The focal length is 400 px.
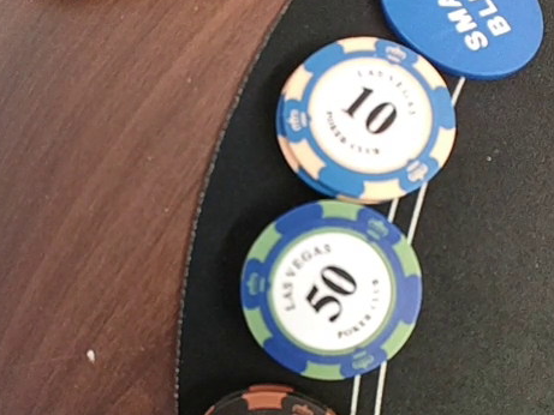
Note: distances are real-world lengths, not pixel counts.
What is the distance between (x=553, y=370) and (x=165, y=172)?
4.69 inches

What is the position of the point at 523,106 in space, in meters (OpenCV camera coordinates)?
(0.066, -0.029, 0.094)

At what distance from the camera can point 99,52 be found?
0.115m

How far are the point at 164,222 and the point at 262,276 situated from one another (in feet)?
0.112

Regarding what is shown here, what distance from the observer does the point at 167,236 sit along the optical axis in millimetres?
105

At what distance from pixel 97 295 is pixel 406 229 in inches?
3.37

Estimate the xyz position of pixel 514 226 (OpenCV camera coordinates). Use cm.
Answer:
(6.1, 0.4, 9.1)

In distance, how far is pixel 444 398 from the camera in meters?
0.088

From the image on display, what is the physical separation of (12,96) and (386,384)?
14.9cm

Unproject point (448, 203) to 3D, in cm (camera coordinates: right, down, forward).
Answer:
(4.2, -0.2, 9.4)

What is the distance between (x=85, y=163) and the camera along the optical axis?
11.1 cm

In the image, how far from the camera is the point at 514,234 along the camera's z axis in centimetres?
9.1

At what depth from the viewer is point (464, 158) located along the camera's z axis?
95 millimetres

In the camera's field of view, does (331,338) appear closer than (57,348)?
Yes

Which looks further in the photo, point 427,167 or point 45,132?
point 45,132

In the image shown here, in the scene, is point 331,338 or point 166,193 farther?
point 166,193

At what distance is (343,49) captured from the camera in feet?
0.301

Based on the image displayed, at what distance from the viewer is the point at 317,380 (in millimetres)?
93

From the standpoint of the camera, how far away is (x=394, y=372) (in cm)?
9.1

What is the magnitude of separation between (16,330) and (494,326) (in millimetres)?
142
